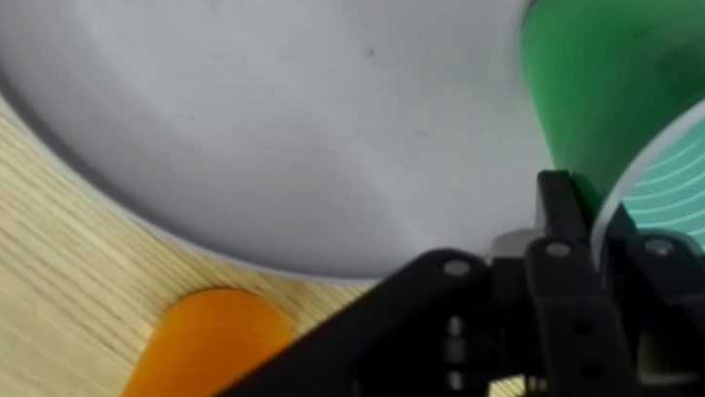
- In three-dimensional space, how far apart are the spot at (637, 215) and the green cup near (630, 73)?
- Estimated: 6.5cm.
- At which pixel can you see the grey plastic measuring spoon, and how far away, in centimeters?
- No grey plastic measuring spoon in view, so I can't say.
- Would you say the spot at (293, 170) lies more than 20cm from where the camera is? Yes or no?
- yes
